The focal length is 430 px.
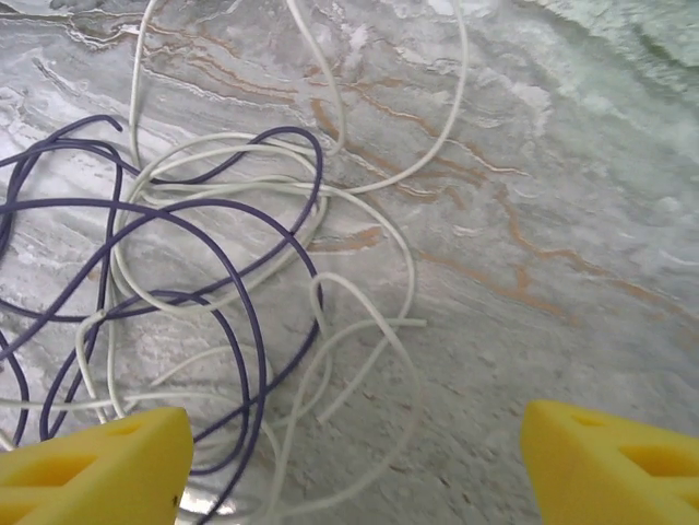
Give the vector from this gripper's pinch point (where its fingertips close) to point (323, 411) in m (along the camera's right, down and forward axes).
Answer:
(-0.009, 0.007, 0.028)

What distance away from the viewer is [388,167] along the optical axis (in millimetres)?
133

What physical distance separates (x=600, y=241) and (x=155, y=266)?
135mm

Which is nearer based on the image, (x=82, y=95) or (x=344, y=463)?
(x=344, y=463)

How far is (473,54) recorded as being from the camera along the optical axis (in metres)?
0.137

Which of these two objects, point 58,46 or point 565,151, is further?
point 58,46

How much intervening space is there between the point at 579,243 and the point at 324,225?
0.075m

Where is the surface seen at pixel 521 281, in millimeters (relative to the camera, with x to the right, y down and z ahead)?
(49, 5, 122)

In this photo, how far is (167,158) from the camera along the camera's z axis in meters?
0.143

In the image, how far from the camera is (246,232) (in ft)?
0.442

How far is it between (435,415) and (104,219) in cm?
12.3

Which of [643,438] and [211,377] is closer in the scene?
[643,438]

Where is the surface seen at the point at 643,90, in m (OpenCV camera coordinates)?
(0.089, -0.052, 0.128)

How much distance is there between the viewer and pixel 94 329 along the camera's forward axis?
0.135 m

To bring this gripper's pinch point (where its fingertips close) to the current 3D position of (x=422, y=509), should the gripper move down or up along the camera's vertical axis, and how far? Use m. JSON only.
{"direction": "down", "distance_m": 0.031}

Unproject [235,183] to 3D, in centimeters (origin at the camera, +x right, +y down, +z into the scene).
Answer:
(-3.8, -2.6, 13.8)

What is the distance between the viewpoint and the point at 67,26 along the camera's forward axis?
0.523ft

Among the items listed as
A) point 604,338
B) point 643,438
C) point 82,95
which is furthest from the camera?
point 82,95

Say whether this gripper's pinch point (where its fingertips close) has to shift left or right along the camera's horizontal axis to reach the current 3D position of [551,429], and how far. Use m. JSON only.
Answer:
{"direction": "right", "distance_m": 0.037}

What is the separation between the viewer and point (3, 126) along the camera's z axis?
0.154 metres

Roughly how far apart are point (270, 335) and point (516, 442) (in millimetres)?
75

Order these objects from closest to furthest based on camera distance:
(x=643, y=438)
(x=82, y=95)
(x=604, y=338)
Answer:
(x=643, y=438), (x=604, y=338), (x=82, y=95)

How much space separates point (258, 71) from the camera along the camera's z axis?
14.6 cm

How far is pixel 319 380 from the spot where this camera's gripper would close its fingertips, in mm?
32

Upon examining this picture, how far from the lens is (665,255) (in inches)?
4.67

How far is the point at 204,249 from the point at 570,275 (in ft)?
0.361

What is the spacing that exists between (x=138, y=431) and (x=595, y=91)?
0.496 feet
